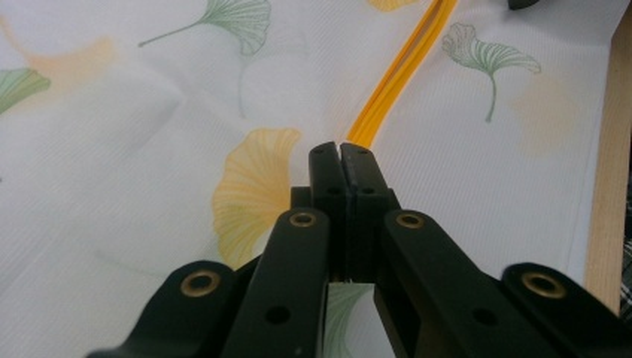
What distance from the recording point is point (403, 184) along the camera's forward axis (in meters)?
0.140

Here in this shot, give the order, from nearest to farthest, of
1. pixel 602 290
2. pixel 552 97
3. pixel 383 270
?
1. pixel 383 270
2. pixel 602 290
3. pixel 552 97

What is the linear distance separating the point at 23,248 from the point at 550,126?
0.761 ft

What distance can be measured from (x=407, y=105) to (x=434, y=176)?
3.8cm

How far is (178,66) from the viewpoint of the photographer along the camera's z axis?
14.9 cm

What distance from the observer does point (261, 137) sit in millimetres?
140

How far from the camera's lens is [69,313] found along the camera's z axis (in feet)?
0.352

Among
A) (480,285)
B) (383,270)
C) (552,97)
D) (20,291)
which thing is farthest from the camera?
(552,97)

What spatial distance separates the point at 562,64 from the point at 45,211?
256 millimetres

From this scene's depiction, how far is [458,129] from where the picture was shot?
6.05 inches

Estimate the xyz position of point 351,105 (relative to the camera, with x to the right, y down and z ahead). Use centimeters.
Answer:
(1.6, -3.5, 15.3)

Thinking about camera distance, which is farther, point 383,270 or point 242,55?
point 242,55

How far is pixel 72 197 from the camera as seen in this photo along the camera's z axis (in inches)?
4.82

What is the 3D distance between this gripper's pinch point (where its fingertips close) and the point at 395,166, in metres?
0.041

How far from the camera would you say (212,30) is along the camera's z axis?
0.517 feet

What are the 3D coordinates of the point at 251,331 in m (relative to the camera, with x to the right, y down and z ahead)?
(-0.009, 0.022, 0.047)

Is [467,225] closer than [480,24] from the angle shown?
Yes

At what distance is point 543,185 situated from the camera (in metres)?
0.147

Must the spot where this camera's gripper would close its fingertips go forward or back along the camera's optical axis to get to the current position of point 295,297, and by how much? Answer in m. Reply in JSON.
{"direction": "back", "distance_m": 0.058}

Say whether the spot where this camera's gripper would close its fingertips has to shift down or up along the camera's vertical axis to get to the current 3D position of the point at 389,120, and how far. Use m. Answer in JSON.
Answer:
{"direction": "up", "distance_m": 0.030}

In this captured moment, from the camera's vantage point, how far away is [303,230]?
0.233 ft

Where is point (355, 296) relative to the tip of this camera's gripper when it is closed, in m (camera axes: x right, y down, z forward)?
(0.005, 0.041, 0.008)

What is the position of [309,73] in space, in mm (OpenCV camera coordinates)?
(-3, -51, 156)

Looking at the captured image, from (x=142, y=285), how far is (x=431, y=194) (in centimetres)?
11.8

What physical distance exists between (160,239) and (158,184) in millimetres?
22

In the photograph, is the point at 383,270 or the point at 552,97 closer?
the point at 383,270

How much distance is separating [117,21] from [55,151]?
7.2 cm
